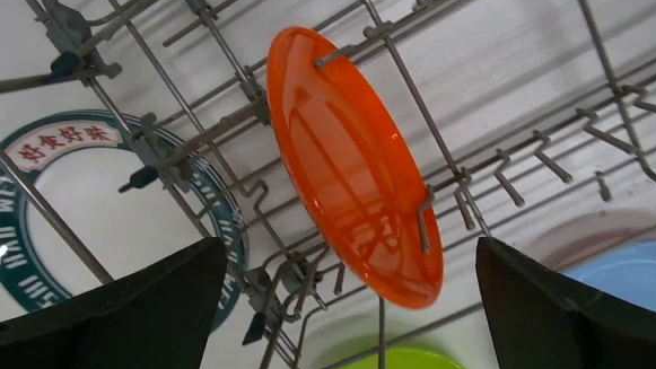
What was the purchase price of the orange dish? The price of the orange dish cannot be determined from the photo.
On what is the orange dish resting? The orange dish is resting in a grey wire rack.
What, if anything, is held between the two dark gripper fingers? The gripper does not appear to be holding anything, as its fingers are spread apart.
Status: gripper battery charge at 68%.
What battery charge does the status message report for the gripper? The status message reports a gripper battery charge of 68%.
What side-to-side motion aligns the claw with the blue plate @ (x=655, y=277) (millimeters)? It's 235 mm right.
